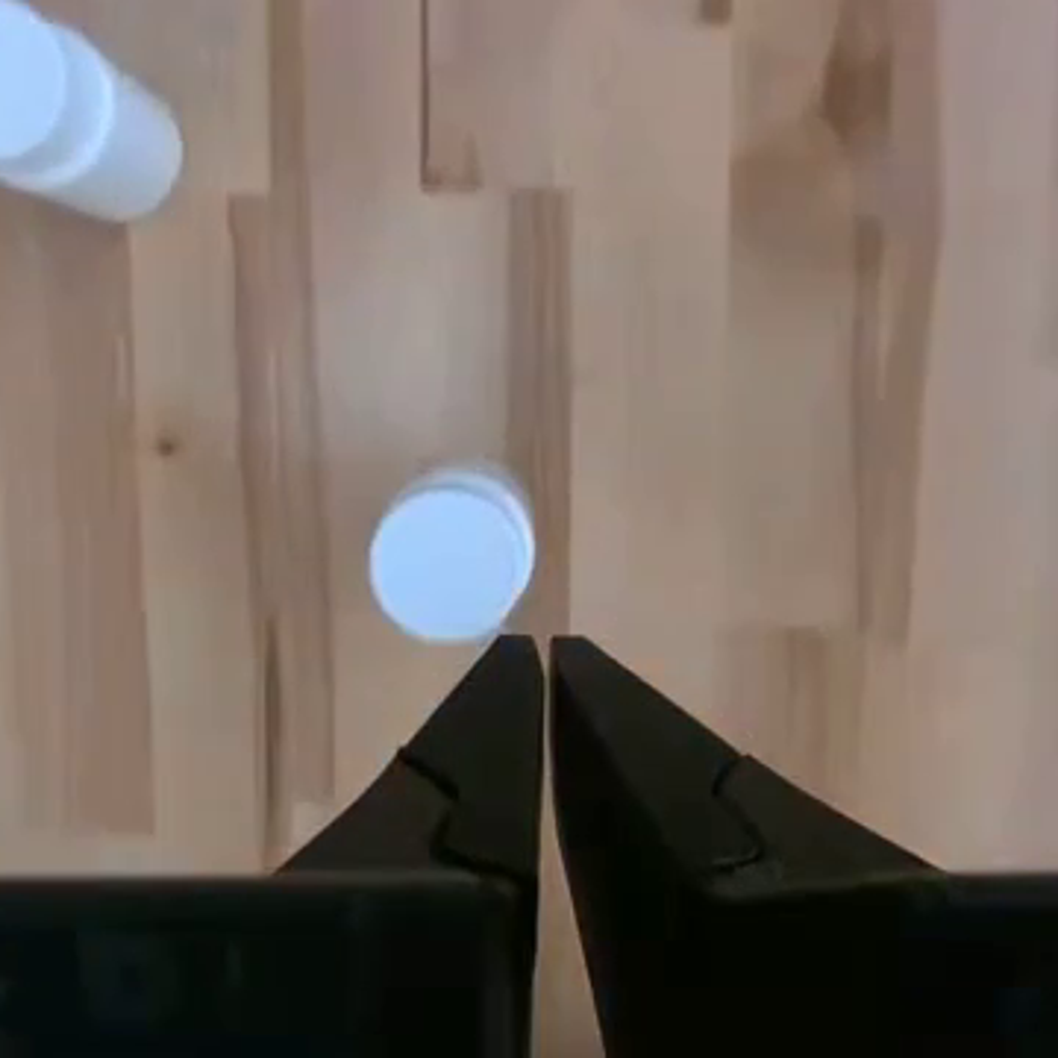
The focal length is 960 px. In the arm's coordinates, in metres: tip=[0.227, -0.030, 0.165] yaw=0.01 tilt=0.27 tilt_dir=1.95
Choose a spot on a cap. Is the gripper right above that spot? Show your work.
Cap: pixel (454, 542)
Going straight down, the gripper lands at: (563, 526)
Error right in the image: about -0.025 m
Error up in the image: about 0.004 m
Image right, in the arm's axes = (cos(yaw), sin(yaw)) = (cos(0.01), sin(0.01)) = (1.000, 0.010)
Image up, in the arm's axes = (-sin(yaw), cos(yaw)) = (-0.010, 1.000)
Move = error right * image right + error up * image up = -0.025 * (1.000, 0.010) + 0.004 * (-0.010, 1.000) = (-0.025, 0.004) m
Target = tip + move = (0.227, -0.030) + (-0.025, 0.004) = (0.202, -0.026) m
Length of the move = sqrt((-0.025)^2 + 0.004^2) = 0.025 m
Lined up (within 0.02 m)? 0.025 >= 0.02, so no
